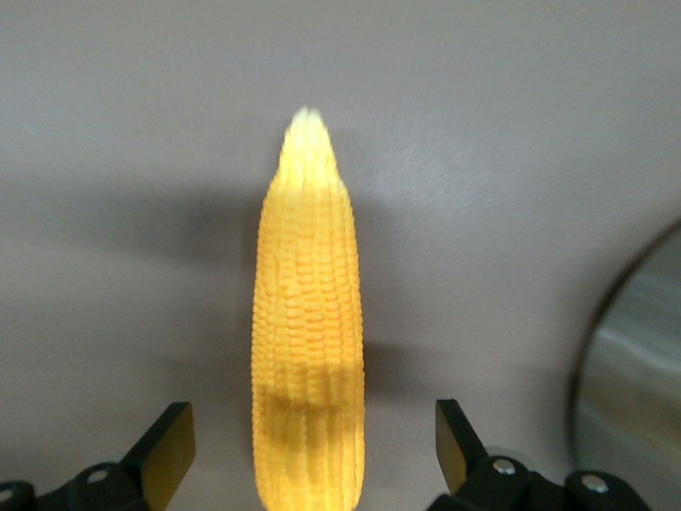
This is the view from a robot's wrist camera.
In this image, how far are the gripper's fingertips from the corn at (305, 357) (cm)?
2.5
